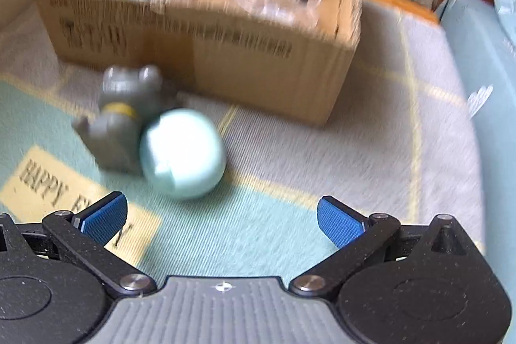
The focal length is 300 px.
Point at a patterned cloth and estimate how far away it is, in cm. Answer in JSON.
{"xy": [395, 148], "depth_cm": 20.0}
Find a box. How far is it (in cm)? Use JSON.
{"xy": [205, 44], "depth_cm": 18.4}
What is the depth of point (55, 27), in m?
0.22
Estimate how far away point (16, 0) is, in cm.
32.2
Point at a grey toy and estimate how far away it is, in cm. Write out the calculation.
Position in the image: (134, 96)
Endpoints: (98, 165), (151, 65)
Size in the image = √((151 - 98)² + (165 - 65)²) = 113 px
Physical size ≈ 7.3 cm
Depth = focal length × physical size / size in the image = 300 × 7.3 / 113 = 19.4 cm
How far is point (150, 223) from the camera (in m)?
0.17
